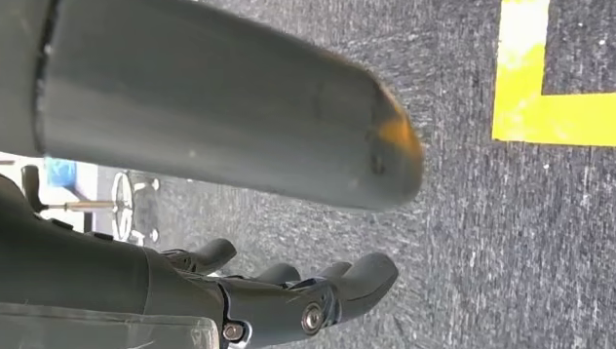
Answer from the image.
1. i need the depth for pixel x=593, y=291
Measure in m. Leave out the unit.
0.489
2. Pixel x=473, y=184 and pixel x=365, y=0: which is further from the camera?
pixel x=365, y=0
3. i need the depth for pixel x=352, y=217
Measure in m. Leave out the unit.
0.748
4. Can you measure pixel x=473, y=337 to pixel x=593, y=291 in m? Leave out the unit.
0.166
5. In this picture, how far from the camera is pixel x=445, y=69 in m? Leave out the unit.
0.600
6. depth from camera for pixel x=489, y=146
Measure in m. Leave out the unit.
0.562
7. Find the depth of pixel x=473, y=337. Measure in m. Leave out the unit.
0.593
